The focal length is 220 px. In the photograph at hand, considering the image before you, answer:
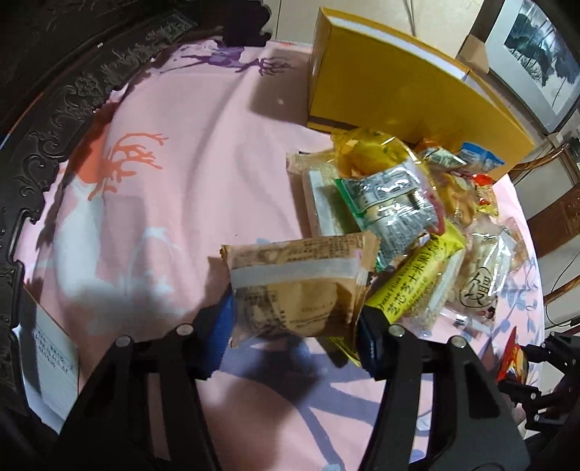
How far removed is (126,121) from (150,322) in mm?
221

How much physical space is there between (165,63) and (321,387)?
51.8 cm

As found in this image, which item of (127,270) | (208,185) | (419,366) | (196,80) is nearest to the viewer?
(419,366)

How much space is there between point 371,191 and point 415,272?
6.4 centimetres

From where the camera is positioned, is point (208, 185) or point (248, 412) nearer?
point (248, 412)

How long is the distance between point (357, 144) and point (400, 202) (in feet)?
0.232

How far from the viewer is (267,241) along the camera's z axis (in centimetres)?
16.4

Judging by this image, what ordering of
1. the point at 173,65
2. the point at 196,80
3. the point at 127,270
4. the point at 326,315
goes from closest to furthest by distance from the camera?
the point at 326,315
the point at 127,270
the point at 196,80
the point at 173,65

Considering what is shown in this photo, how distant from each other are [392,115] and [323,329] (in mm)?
209

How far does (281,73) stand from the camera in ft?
0.930

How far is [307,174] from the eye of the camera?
6.92 inches

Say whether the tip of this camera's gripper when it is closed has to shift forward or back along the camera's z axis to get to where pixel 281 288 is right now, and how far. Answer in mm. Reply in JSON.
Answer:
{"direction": "back", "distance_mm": 37}

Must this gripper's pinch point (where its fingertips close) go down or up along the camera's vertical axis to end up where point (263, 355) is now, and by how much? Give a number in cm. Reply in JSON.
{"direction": "down", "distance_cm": 4.7}

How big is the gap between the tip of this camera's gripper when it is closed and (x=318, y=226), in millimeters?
47

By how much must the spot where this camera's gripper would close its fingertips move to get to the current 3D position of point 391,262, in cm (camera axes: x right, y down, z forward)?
(7.5, -1.2, 2.0)

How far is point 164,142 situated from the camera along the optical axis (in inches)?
7.56

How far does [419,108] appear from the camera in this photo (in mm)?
173

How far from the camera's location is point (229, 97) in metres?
0.234

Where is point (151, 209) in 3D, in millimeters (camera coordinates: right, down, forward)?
(-102, -16, 141)

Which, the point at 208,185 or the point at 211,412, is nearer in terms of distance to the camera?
the point at 211,412

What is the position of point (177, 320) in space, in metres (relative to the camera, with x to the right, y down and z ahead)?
(-0.067, 0.054, 0.114)

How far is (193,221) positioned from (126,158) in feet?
0.307

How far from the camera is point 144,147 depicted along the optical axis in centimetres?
17.4

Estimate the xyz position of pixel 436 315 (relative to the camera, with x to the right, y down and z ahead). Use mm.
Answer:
(111, 64, 134)

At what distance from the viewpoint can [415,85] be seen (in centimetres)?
15.1

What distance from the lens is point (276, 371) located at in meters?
0.125

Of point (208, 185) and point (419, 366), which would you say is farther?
point (208, 185)
